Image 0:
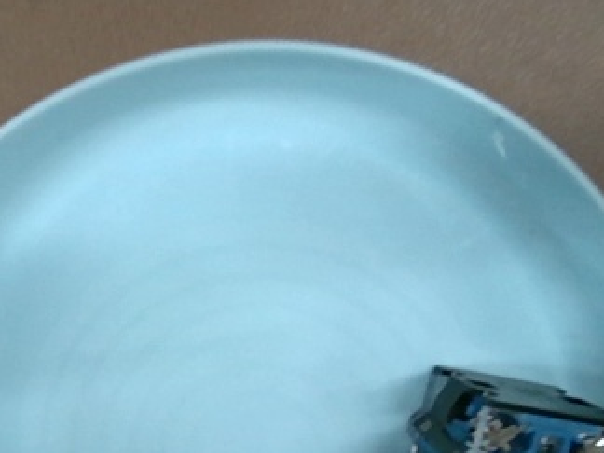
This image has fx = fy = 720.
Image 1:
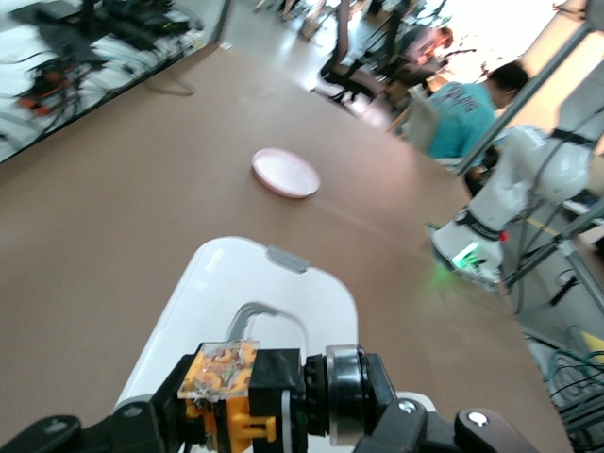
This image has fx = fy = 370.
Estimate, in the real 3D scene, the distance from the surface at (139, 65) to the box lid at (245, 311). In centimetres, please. Straight line: 92.5 centimetres.
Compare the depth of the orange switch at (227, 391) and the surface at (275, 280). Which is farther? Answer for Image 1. Farther: the surface at (275, 280)
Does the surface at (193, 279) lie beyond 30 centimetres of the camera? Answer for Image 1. yep
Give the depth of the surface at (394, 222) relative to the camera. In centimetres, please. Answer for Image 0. I'd say 16.8 centimetres.
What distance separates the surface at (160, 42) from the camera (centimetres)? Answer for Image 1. Close to 117.2 centimetres.
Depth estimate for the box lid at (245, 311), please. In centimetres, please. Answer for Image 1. It's roughly 43.2 centimetres from the lens.
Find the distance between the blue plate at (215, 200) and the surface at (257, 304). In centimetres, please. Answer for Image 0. Around 2.6 centimetres, point to point.
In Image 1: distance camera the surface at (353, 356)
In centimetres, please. Looks like 13.2 centimetres.
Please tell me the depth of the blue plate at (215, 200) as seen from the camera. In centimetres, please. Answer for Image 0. About 16.1 centimetres from the camera.
